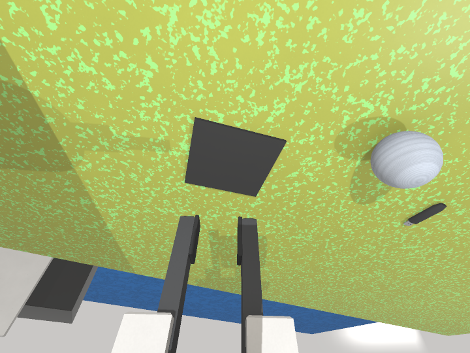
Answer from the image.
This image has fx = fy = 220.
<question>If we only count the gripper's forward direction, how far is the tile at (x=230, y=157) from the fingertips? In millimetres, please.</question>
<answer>64 mm</answer>
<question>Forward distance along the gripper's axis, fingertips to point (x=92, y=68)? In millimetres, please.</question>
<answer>64 mm</answer>
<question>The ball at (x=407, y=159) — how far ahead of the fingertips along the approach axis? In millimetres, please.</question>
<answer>31 mm</answer>
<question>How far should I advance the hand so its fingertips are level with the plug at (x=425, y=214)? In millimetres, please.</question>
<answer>62 mm</answer>
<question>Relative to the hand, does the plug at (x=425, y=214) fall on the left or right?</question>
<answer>right</answer>
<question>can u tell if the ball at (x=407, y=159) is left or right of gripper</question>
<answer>right</answer>
